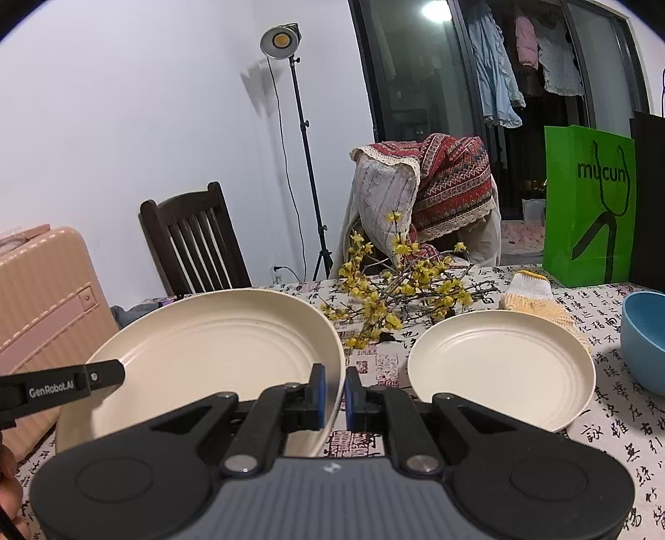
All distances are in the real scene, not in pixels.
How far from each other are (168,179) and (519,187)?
11.595ft

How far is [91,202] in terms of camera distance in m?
0.522

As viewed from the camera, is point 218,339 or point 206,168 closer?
point 218,339

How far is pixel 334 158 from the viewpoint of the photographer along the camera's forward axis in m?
1.620

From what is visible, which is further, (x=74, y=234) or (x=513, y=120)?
(x=513, y=120)

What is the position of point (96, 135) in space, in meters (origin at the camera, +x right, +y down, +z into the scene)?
(-0.576, -0.399, 0.500)

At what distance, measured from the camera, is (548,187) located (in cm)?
43.9

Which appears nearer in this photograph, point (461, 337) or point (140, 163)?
point (461, 337)

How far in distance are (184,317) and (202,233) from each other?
0.834 metres

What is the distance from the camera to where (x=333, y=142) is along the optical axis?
1587 mm

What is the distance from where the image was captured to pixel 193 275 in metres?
0.877

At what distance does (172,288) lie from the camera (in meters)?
0.793

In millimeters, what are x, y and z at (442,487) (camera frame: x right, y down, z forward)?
(21, 36, 48)

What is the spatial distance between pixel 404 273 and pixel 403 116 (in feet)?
5.590

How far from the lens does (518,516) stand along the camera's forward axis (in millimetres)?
35

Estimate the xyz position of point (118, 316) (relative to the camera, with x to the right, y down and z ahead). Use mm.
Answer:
(-385, 31, 457)

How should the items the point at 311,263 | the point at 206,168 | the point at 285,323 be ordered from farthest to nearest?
the point at 311,263
the point at 206,168
the point at 285,323

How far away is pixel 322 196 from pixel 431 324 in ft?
4.635

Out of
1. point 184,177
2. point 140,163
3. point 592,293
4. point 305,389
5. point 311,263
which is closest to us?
point 305,389

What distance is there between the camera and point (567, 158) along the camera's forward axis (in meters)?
0.355

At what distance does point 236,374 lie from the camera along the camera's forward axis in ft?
0.609

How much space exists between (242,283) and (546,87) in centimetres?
306.4

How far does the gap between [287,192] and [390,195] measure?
3.612 feet
